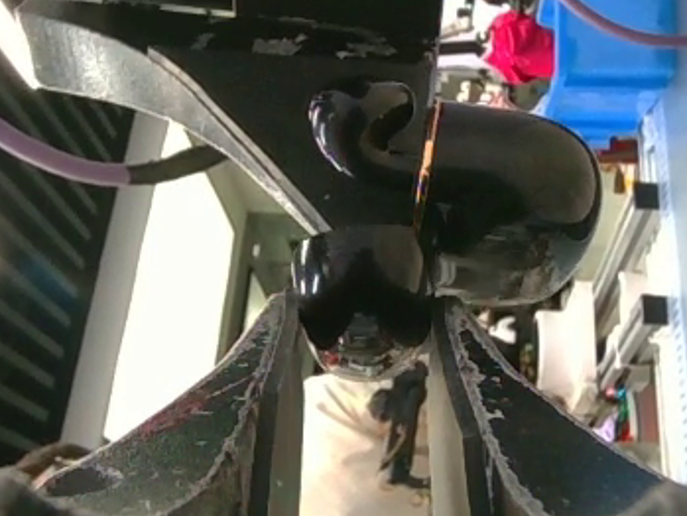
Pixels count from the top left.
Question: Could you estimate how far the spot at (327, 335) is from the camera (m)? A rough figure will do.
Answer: Approximately 0.13 meters.

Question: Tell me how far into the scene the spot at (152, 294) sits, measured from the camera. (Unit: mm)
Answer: The depth is 4233 millimeters.

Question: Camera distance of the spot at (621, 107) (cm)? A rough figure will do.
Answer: Estimated at 84 centimeters.

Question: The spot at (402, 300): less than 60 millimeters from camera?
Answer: no

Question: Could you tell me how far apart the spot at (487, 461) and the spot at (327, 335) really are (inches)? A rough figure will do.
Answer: It comes to 2 inches.

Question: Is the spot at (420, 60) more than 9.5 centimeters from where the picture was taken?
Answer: yes

